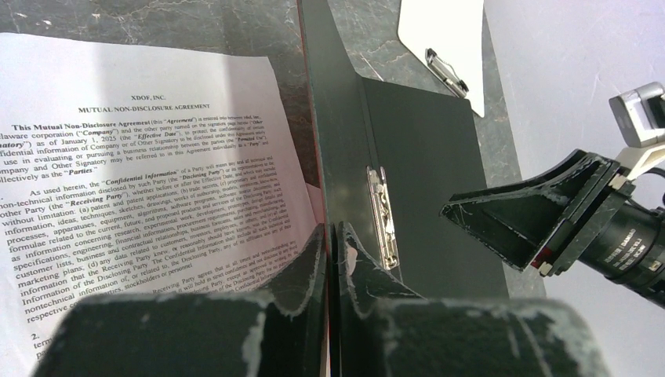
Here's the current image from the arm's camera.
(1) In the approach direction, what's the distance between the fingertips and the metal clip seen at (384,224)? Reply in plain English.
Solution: That'd be 9.7 cm.
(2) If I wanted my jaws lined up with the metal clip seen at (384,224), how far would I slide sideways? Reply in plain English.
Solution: Estimate: 4.6 cm to the right.
